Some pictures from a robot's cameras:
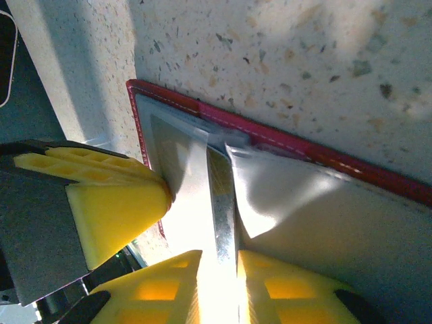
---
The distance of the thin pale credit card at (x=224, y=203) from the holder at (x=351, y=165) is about 46 mm.
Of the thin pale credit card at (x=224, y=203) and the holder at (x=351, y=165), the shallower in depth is the holder.
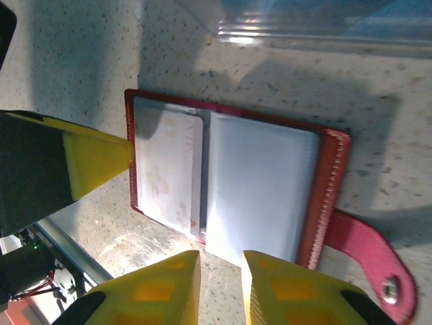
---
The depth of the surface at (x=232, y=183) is 157 mm.
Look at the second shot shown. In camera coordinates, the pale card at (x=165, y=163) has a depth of 187 mm.
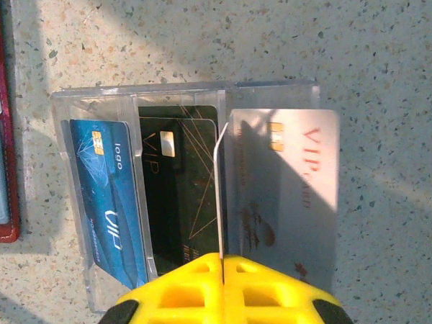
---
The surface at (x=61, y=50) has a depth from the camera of 147 mm.
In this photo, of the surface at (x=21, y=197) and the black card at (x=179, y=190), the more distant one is the surface at (x=21, y=197).
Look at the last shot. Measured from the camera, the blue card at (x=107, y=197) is 135 mm away.
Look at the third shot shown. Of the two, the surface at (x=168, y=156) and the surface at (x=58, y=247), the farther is the surface at (x=58, y=247).
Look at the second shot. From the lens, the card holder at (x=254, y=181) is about 147 mm away.
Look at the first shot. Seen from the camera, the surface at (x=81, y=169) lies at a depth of 112 mm.
